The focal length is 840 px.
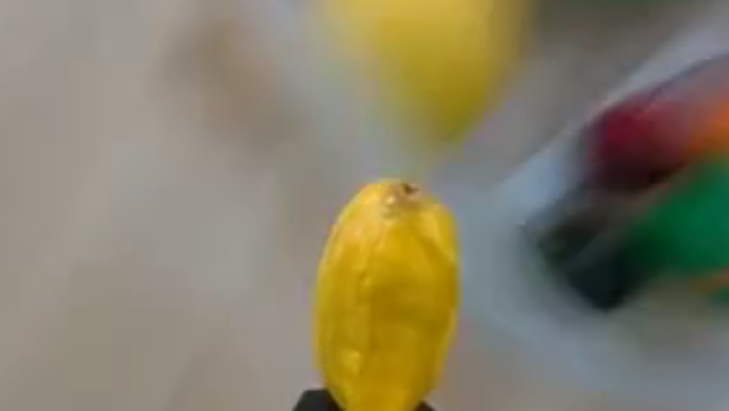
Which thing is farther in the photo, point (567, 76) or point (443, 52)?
point (567, 76)

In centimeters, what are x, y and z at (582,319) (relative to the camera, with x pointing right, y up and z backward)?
(5.8, -3.1, -22.8)

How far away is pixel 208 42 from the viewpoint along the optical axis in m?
0.214

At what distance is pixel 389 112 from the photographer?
211mm

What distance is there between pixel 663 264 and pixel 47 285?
0.493 ft

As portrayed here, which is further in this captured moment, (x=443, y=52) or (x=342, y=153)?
(x=342, y=153)

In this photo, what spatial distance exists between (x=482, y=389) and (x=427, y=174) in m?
0.057

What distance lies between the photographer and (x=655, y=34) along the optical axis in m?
0.244

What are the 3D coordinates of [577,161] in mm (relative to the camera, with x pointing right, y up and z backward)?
(54, 11, -223)

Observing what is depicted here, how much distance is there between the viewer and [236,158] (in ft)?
0.696

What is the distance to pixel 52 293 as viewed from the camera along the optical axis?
196 millimetres

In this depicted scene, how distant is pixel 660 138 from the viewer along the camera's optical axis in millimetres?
208

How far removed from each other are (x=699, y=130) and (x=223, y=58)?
0.116 m

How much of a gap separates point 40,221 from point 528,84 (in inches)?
5.19

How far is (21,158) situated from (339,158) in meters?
0.079

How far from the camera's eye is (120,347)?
19.9 cm

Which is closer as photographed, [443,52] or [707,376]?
[443,52]

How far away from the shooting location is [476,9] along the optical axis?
0.607 feet

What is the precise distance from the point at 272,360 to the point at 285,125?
60 millimetres

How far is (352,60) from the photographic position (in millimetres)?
210

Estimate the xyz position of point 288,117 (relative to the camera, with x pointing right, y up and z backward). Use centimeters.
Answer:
(-2.0, 2.2, -21.7)
